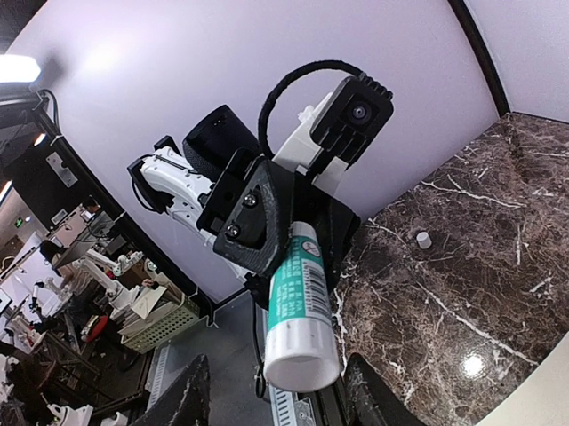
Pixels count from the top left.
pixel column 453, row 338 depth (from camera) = 13.6 inches.
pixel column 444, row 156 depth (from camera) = 28.1 inches.
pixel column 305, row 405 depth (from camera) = 15.8 inches.
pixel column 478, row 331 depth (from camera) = 12.8 inches.
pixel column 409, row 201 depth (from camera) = 25.7 inches.
